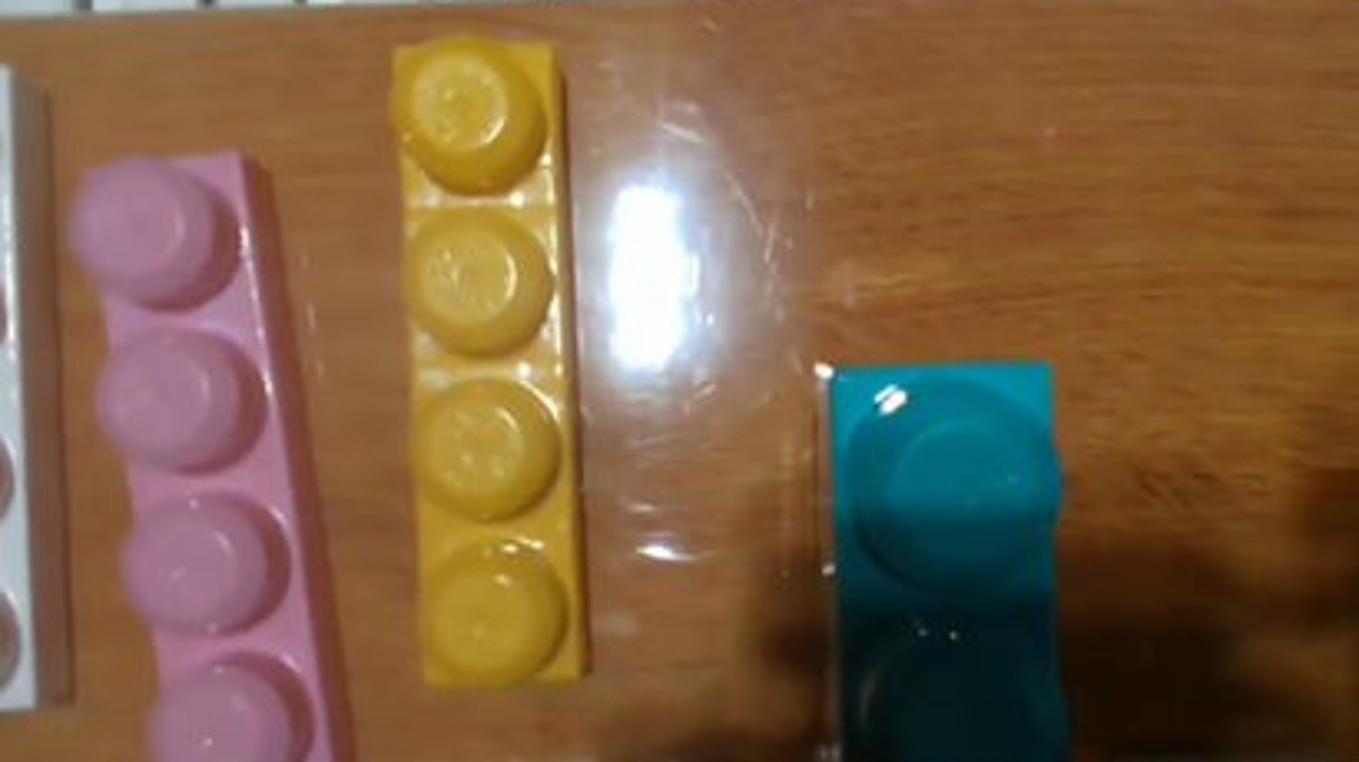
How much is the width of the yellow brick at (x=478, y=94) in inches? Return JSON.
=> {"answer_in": 1.2}
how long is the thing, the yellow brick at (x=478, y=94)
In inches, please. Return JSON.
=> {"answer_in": 4.7}
